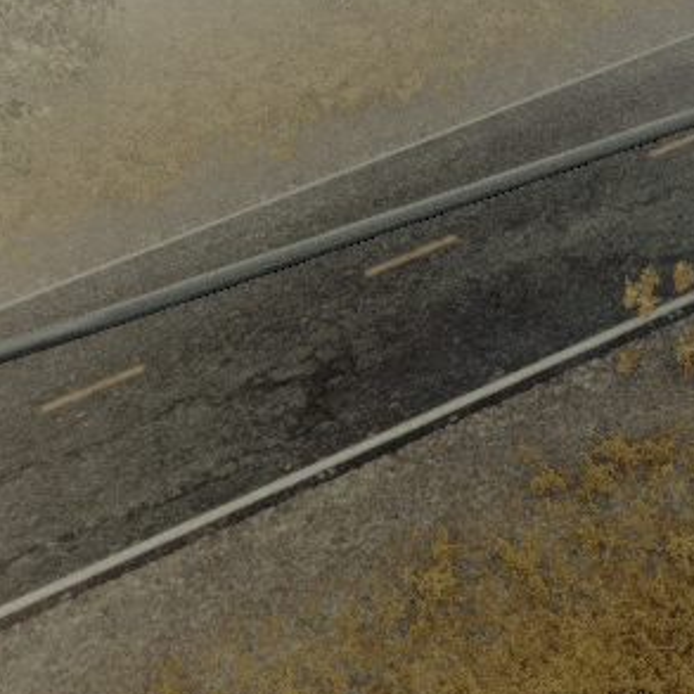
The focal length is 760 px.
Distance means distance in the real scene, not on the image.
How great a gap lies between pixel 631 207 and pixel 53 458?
13246 millimetres

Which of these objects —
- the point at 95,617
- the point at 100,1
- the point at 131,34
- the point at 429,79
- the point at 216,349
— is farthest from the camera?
the point at 131,34

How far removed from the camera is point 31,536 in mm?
13920

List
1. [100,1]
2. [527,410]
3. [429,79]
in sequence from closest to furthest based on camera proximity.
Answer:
[527,410]
[100,1]
[429,79]

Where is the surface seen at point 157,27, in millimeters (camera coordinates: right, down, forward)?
(-6910, -11671, 25503)

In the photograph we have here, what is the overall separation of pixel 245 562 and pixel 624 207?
10.9m

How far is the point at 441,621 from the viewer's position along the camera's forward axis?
1236 cm

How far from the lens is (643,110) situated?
19.2 m

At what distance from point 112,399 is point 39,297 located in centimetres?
404

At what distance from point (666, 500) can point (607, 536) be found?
1232mm

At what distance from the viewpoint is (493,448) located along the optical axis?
47.3 feet

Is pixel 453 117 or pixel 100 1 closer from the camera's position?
pixel 100 1

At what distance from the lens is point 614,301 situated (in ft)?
51.9

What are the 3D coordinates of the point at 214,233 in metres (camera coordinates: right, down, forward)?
(-3.30, -2.85, 18.30)

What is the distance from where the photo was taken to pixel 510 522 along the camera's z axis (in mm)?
13597

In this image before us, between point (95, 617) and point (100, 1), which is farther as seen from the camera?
point (100, 1)

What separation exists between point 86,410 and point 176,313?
9.32 ft

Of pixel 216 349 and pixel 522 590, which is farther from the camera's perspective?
pixel 216 349

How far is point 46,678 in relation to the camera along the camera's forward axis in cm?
1273

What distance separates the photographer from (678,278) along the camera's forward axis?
1548cm

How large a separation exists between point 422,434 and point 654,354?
466cm

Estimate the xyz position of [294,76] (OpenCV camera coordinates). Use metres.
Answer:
(-1.61, -8.42, 22.42)

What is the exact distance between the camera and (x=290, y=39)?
23.9 m
